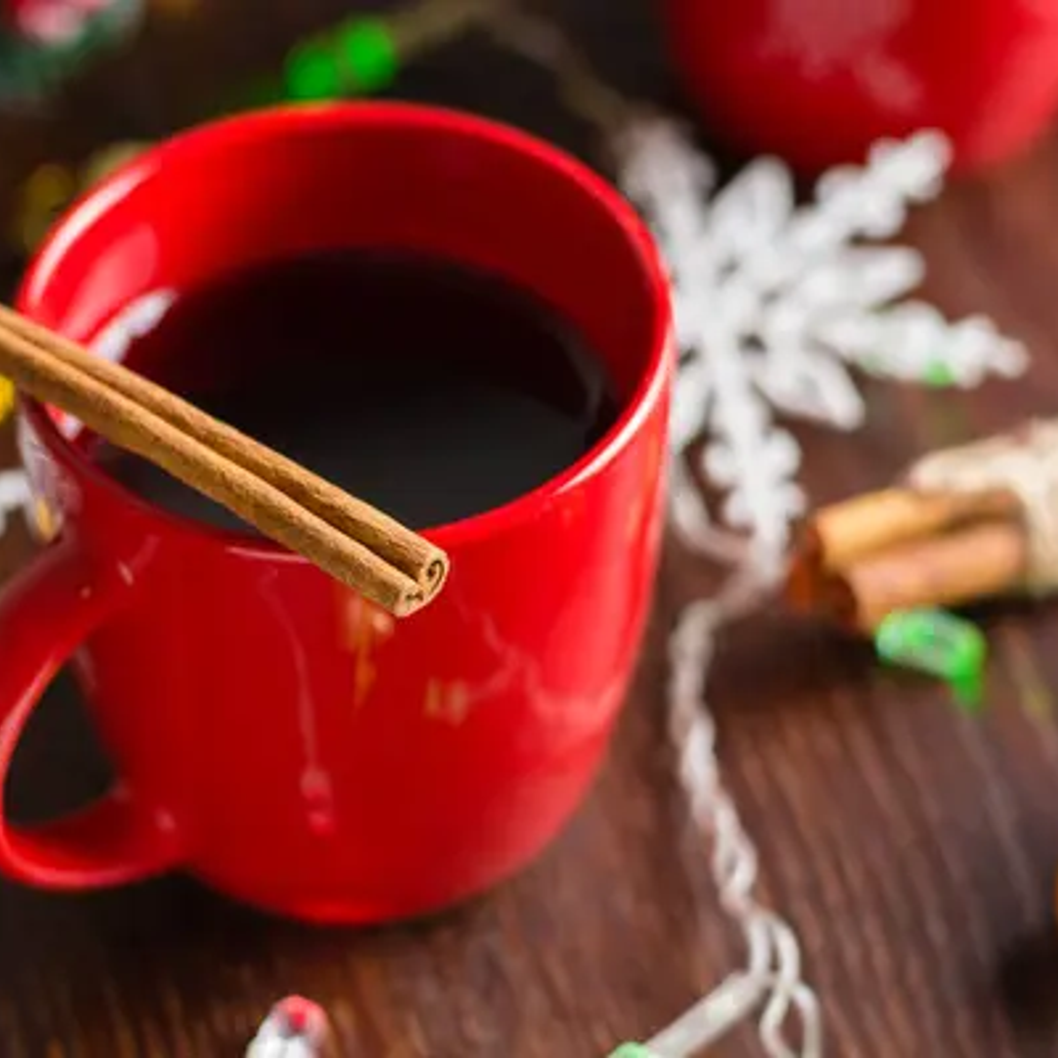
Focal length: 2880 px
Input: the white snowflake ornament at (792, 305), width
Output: 63mm or so.
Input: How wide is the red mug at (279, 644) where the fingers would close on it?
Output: That'd be about 84mm.
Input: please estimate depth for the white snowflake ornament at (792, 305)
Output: I'd estimate 487mm.
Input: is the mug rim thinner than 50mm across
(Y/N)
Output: N.
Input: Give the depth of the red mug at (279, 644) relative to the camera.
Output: That's 357mm.
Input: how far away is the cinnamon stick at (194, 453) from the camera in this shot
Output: Maybe 357mm.
